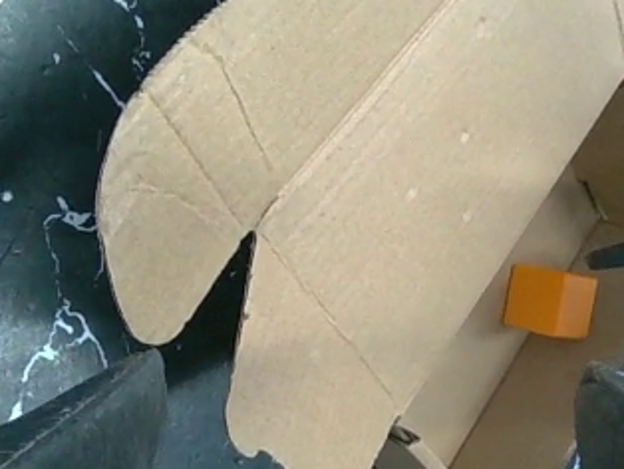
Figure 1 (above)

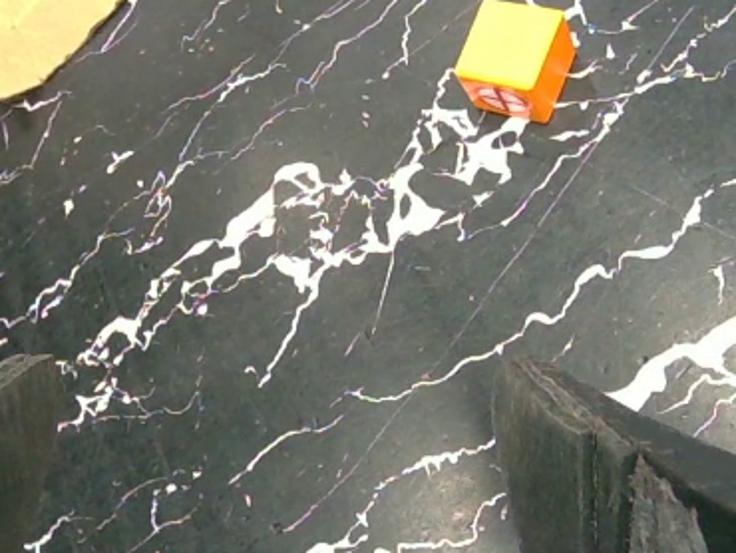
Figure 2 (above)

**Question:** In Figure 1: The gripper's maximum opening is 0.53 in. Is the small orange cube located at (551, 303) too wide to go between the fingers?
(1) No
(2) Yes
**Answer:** 2

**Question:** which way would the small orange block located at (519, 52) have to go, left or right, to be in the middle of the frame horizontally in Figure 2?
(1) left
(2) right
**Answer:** 1

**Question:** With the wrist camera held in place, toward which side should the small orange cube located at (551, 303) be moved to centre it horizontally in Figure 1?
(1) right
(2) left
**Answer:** 2

